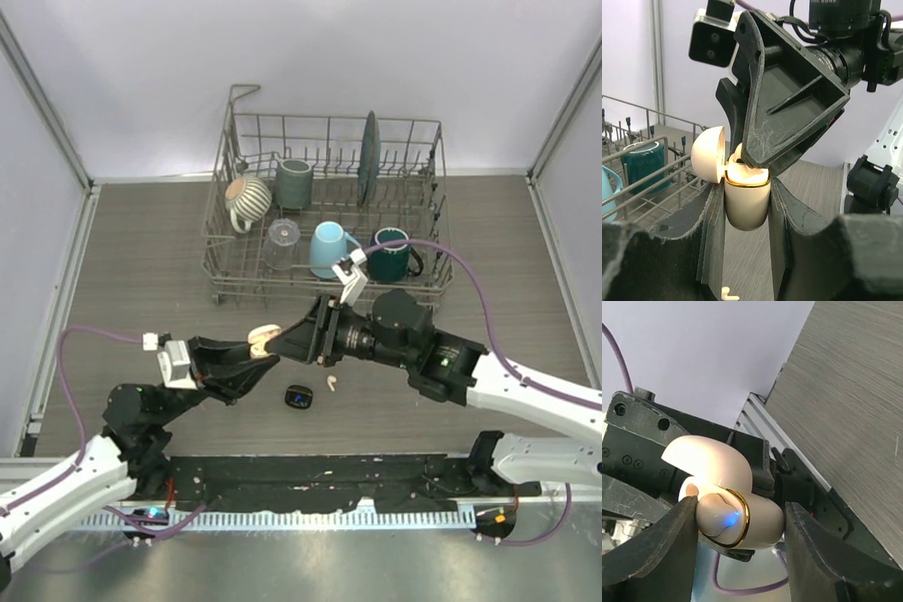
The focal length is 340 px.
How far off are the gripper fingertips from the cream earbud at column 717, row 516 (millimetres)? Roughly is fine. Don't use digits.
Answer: eighteen millimetres
